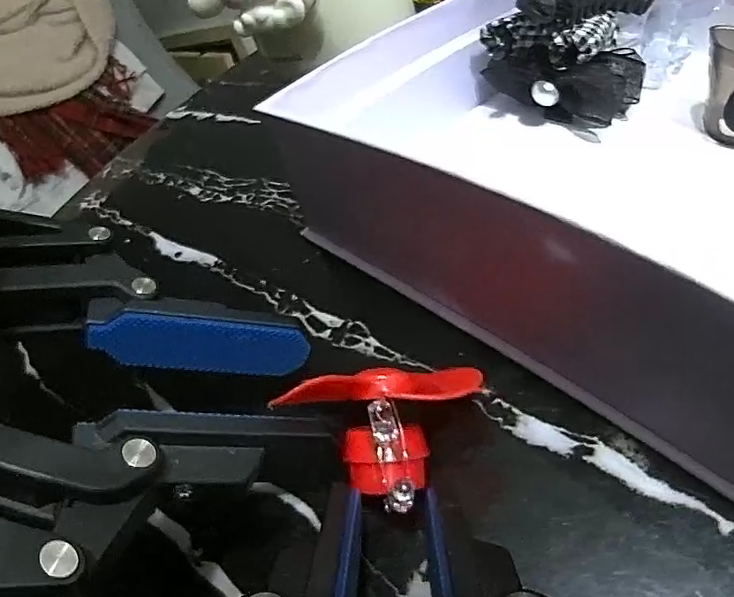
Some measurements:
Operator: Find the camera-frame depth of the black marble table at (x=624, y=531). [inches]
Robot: 4.2 in.
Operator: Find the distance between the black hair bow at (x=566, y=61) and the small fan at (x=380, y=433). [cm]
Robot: 16.6 cm.
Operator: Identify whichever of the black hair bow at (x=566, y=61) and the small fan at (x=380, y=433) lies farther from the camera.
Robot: The black hair bow.
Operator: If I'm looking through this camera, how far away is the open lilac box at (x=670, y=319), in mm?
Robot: 90 mm.
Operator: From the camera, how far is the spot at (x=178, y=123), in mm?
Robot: 344 mm.
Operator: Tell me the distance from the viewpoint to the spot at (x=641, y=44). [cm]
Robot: 22.4 cm.
